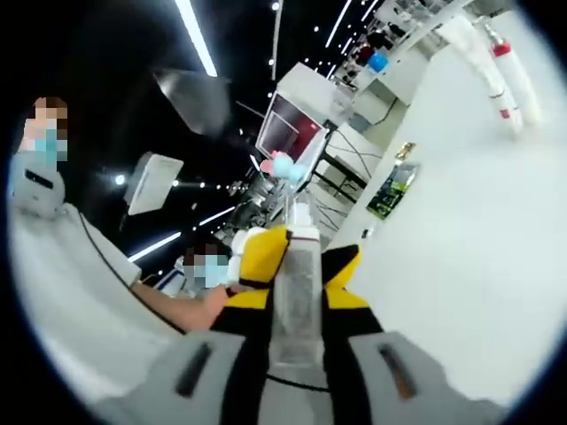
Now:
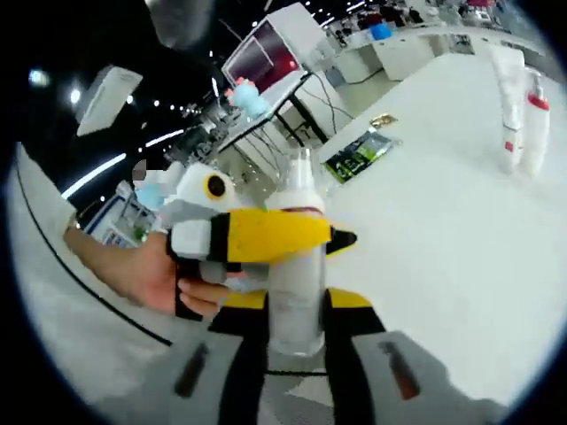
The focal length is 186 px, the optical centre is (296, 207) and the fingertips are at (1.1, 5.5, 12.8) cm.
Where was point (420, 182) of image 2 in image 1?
[447, 193]
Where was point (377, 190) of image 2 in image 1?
[413, 215]
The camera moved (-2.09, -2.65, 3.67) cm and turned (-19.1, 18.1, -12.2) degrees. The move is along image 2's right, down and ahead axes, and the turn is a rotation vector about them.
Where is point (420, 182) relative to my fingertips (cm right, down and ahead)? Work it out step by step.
In image 1: (447, 193)
Lens distortion: too large to triangulate
Depth ≈ 24.1 cm
Right of the camera ≈ 19.3 cm
Down from the camera ≈ -3.8 cm
Offset = (right, down, depth) - fingertips = (19.3, -3.8, 24.1) - (1.1, 5.5, 12.8) = (18.2, -9.3, 11.3) cm
Between the fingers? no
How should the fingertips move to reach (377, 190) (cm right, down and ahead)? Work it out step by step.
In image 1: (413, 215)
Lens distortion: too large to triangulate
Depth ≈ 28.8 cm
Right of the camera ≈ 13.6 cm
Down from the camera ≈ -2.8 cm
Offset = (right, down, depth) - fingertips = (13.6, -2.8, 28.8) - (1.1, 5.5, 12.8) = (12.5, -8.3, 16.0) cm
Between the fingers? no
